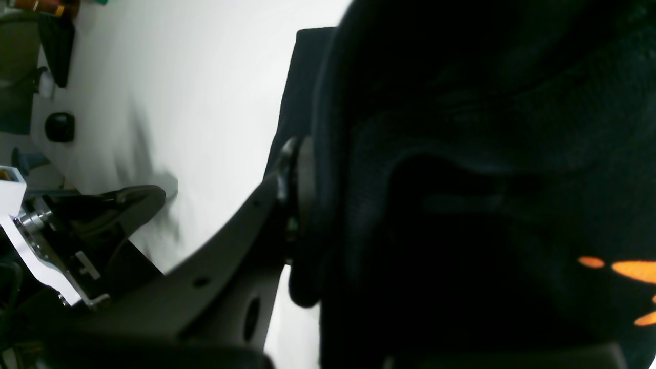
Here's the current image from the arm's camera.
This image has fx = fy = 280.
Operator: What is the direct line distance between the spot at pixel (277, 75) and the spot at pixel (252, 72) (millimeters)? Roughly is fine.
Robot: 34
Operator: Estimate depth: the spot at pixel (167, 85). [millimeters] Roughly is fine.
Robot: 350
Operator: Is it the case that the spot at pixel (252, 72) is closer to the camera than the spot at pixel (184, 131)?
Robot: yes
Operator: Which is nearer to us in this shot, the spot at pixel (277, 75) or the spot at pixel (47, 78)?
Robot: spot at pixel (277, 75)
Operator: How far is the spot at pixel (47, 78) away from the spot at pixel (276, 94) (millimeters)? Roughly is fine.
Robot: 792
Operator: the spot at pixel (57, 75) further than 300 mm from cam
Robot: yes
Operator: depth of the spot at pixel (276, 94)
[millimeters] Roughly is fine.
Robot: 243
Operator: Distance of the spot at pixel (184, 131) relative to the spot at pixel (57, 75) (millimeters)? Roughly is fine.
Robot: 533
